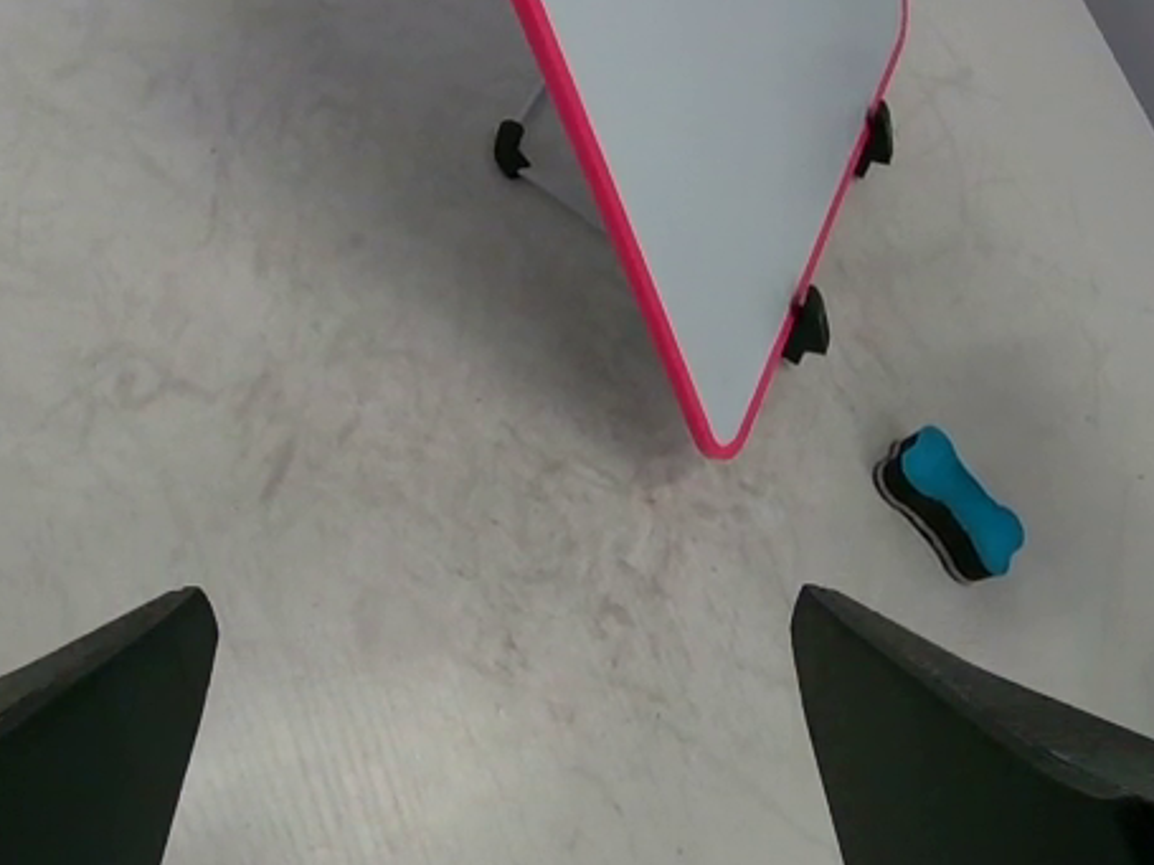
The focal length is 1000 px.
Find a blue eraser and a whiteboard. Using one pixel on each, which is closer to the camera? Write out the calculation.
Blue eraser: at (975, 536), depth ≈ 44.7 cm
Whiteboard: at (711, 16), depth ≈ 34.1 cm
Depths: 34.1 < 44.7
Closer: whiteboard
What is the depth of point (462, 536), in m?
0.357
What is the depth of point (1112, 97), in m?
0.706
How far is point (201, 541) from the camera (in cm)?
31.6
